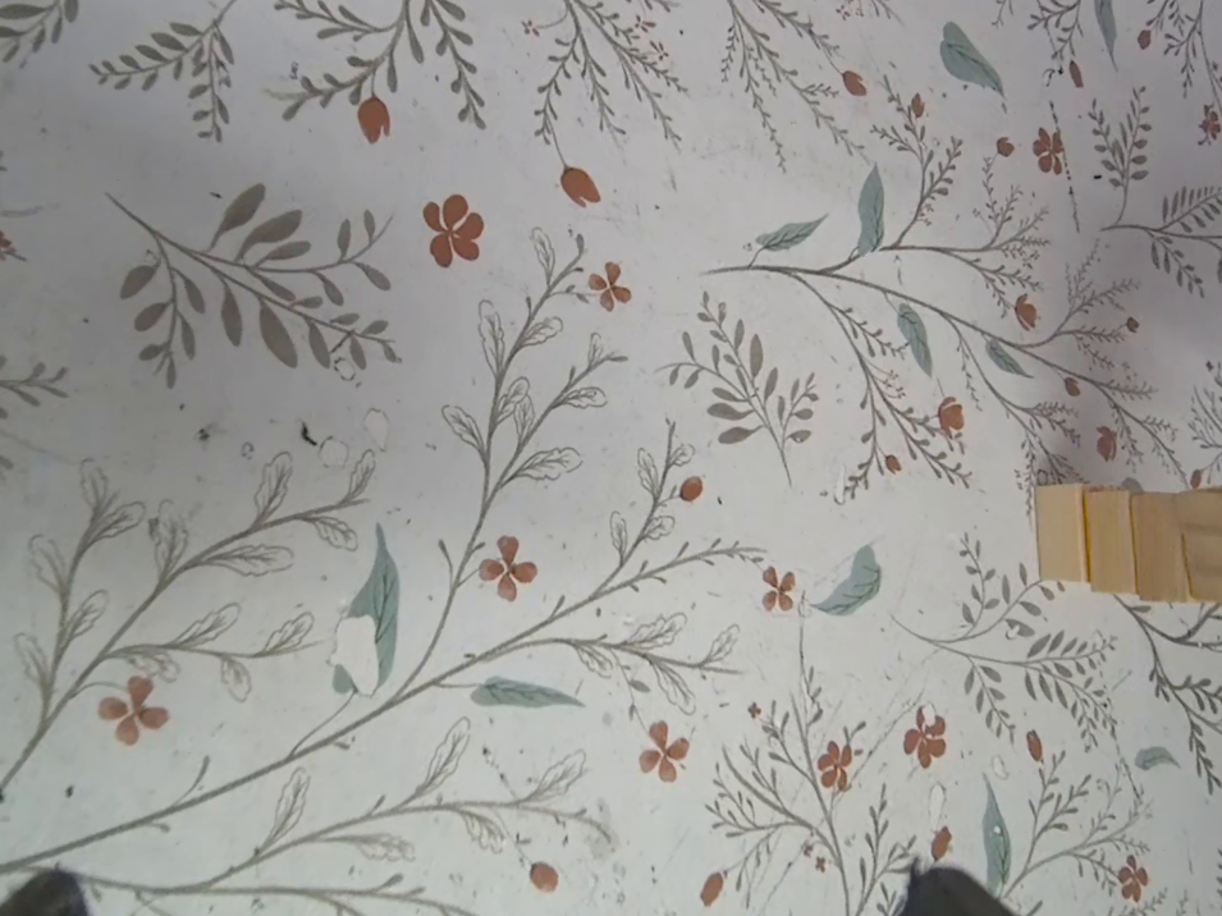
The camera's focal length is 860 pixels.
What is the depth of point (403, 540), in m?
0.203
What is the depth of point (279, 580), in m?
0.191
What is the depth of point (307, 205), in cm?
20.2
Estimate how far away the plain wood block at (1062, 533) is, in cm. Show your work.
Physical size: about 2.9 cm
Edges: (1060, 485), (1064, 580)
Size in the image = sqrt((1064 - 1060)^2 + (580 - 485)^2) = 95 px
Depth = focal length * physical size / size in the image = 860 * 2.9 / 95 = 26.3 cm
